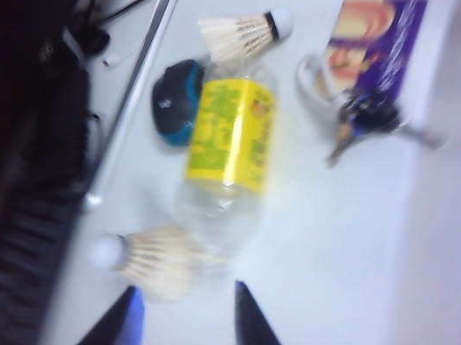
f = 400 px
Where is the bottle seen at (218, 196) left-right relative to the gripper fingers, and how far?

Right 0.1cm

How far from the camera would you say the bottle seen at (218, 196) is?
a. 29.1cm b. 54.2cm

a.

